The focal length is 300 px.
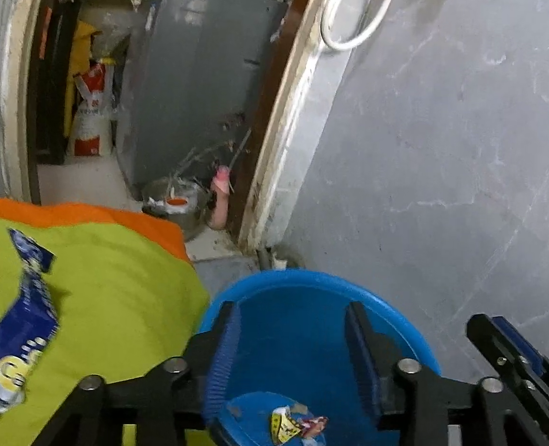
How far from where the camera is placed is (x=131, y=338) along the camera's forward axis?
6.47 inches

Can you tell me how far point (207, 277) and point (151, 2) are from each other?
100.3 cm

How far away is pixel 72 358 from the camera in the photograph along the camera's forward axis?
132 millimetres

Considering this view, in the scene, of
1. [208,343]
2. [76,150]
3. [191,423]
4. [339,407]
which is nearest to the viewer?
[191,423]

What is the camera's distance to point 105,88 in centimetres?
117.7

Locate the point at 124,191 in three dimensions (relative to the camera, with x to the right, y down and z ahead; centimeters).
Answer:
(-63.5, -13.7, 112.0)

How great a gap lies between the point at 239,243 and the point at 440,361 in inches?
29.04

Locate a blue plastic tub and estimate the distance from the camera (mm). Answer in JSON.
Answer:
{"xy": [402, 337], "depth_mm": 321}

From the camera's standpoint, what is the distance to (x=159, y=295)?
8.44 inches

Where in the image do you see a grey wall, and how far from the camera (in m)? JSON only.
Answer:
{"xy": [502, 150], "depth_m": 0.419}

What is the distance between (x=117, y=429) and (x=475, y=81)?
2.250 ft

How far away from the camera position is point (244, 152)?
94.1 cm

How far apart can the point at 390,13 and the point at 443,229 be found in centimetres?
56.5

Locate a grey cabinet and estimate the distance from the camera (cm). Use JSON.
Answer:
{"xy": [202, 74], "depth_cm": 92.2}

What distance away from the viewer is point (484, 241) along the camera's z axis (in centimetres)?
46.6

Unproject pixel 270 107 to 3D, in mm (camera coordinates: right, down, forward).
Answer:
(-14, -334, 802)

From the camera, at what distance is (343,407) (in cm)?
38.9

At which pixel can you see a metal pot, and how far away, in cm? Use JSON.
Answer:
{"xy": [177, 203], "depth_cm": 94.1}

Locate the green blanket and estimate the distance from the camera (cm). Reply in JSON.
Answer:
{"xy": [115, 294], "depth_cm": 18.8}

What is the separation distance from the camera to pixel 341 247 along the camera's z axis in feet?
2.646

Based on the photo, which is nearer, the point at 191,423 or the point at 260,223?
the point at 191,423

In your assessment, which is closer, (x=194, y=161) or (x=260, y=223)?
(x=260, y=223)
